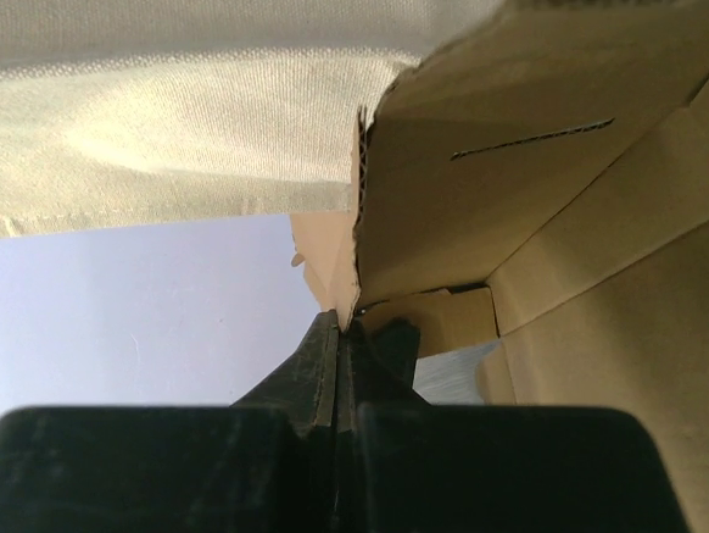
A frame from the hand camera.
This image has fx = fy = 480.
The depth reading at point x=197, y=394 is 29.0 inches.
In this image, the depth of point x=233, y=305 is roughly 30.8 inches.
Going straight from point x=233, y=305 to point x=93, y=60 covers 27.6 inches.
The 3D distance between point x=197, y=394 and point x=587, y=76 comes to 29.1 inches.
